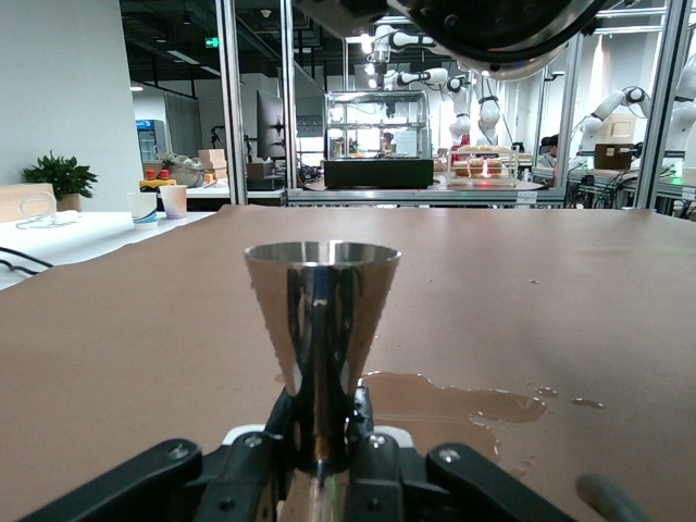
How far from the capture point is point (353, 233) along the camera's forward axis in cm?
87.0

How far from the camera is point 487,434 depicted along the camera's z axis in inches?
9.92

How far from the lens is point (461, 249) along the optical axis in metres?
0.720

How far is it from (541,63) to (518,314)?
0.270 meters

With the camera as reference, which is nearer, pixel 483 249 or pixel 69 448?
pixel 69 448

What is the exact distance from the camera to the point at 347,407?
0.405 ft

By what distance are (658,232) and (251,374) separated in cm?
88.2

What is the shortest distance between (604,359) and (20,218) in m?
1.408

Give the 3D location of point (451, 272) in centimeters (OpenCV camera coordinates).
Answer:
(14.0, 0.9, 58.8)

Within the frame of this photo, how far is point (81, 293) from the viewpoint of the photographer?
1.698 feet

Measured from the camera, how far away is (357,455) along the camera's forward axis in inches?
4.44

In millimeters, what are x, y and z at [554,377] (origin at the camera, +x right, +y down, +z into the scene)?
(152, 84, 314)

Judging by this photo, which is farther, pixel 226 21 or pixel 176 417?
pixel 226 21

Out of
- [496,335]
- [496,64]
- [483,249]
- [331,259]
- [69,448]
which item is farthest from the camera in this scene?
[483,249]

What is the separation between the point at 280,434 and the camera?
0.126 meters

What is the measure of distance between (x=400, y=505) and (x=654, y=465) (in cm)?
21.5

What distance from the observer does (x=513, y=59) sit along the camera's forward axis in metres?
0.212
